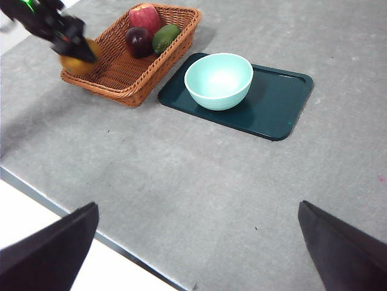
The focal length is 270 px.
Work out how far the grey desk near (198, 182) is from the camera's viewpoint.
[A] 126 mm [B] 230 mm [C] 420 mm
C

distance camera pixel (231, 128)
[A] 476 mm [B] 233 mm
A

Pixel (114, 81) vs pixel (28, 272), which is nearer the lens?
[A] pixel (114, 81) [B] pixel (28, 272)
B

How far is pixel (74, 90) from where the picture was taken?
[A] 603 mm [B] 183 mm [C] 332 mm
A

Pixel (254, 101) or pixel (296, 46), which one's closer?
[A] pixel (254, 101) [B] pixel (296, 46)
A

Camera distance of pixel (103, 120)?
[A] 769 mm [B] 532 mm
B

